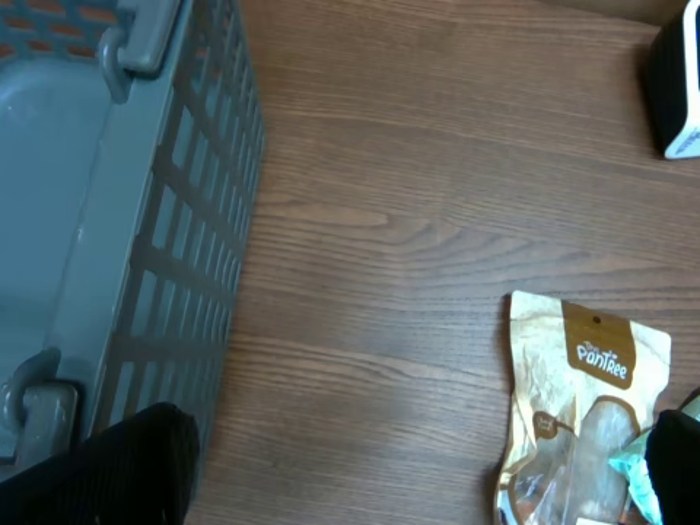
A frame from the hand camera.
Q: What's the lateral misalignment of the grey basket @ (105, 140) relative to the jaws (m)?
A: left 0.096 m
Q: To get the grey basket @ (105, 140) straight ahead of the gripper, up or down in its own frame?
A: up
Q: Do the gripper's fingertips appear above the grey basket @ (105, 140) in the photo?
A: no
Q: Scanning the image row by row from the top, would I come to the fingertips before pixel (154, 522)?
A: yes
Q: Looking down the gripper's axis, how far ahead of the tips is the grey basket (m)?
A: ~0.077 m
